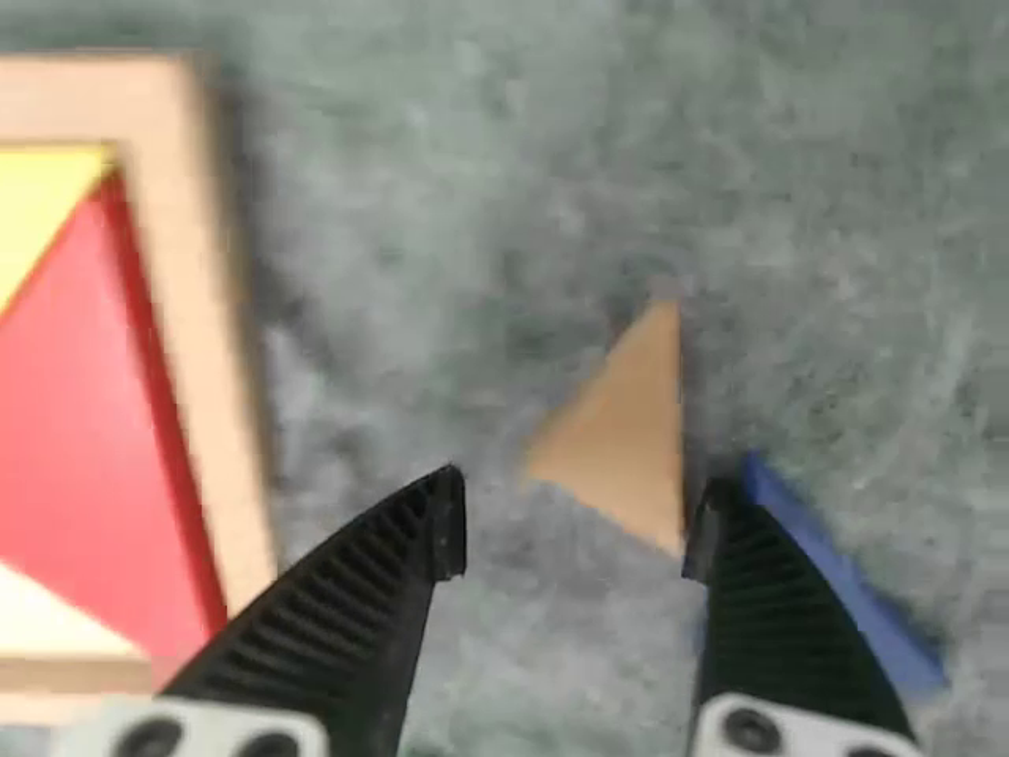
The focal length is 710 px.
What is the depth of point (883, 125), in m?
0.099
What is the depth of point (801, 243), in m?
0.106
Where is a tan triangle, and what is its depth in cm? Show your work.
Pixel: (610, 448)
Opposite edges: (540, 431), (680, 427)
Size in pixels = sqrt((680 - 540)^2 + (431 - 427)^2) = 140 px
True size: about 2.3 cm
Depth = focal length * true size / size in pixels = 710 * 2.3 / 140 = 11.7 cm
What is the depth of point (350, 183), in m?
0.104
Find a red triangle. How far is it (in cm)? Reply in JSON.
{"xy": [100, 505], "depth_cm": 11.8}
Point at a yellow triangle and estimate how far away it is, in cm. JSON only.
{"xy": [43, 177], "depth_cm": 9.5}
